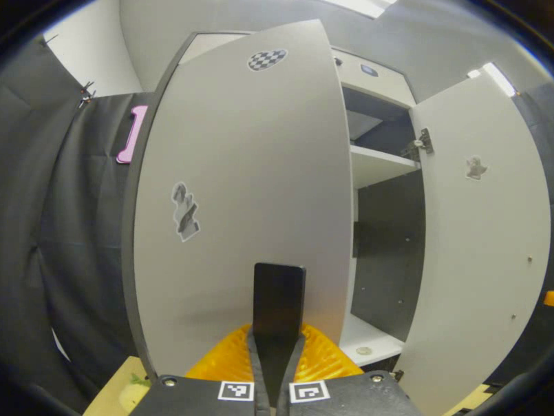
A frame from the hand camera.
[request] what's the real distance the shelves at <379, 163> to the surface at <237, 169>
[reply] It's about 31.7cm.
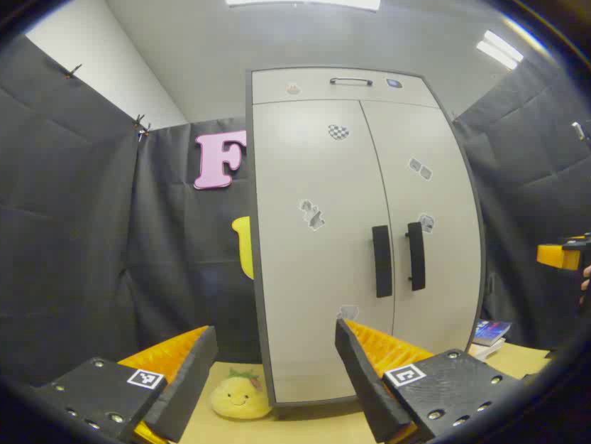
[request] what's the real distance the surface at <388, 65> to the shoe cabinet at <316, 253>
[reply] It's about 245.5cm.
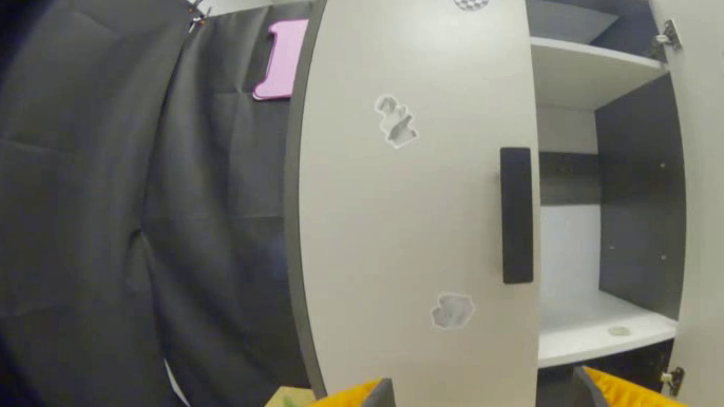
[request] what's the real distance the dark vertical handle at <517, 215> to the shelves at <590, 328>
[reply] It's about 30.8cm.
